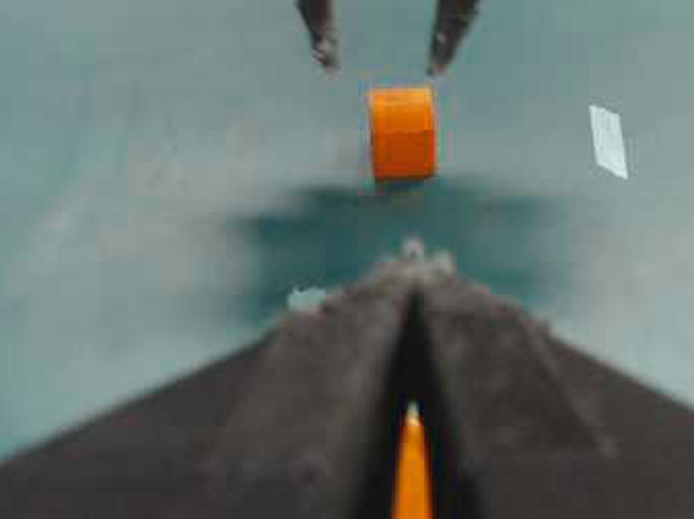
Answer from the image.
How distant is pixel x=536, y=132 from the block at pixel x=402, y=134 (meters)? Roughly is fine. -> roughly 0.07 m
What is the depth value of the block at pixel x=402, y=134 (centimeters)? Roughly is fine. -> The camera is 47 cm from the block at pixel x=402, y=134.
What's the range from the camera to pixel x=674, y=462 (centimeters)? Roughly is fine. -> Its depth is about 7 cm.
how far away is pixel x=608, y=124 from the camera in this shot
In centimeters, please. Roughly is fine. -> That's 51 cm.
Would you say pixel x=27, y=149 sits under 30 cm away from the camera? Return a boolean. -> false
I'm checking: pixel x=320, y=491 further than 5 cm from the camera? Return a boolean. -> true
